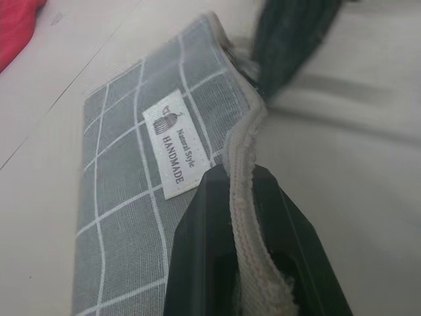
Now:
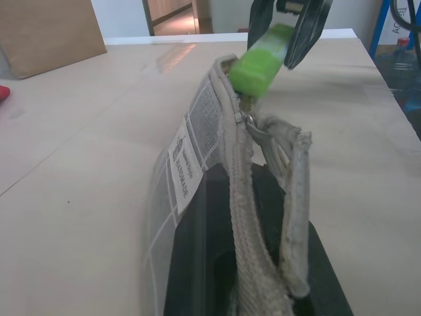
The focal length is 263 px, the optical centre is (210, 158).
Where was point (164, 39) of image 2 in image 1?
out of view
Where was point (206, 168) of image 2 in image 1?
moved
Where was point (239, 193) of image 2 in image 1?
moved
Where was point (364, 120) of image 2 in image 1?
out of view
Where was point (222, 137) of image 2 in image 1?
moved
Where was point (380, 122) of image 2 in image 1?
out of view
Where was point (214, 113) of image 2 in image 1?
moved
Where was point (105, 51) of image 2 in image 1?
out of view
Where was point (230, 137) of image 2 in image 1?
moved
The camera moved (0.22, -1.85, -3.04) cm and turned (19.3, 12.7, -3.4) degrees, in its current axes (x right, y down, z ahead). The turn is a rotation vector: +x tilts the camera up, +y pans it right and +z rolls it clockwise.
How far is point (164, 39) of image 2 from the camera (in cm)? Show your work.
Match in image 1: out of view, so can't triangulate
Depth ~ 73.8 cm
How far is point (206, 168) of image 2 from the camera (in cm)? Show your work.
Match in image 1: it moved, so can't triangulate
Depth ~ 10.2 cm
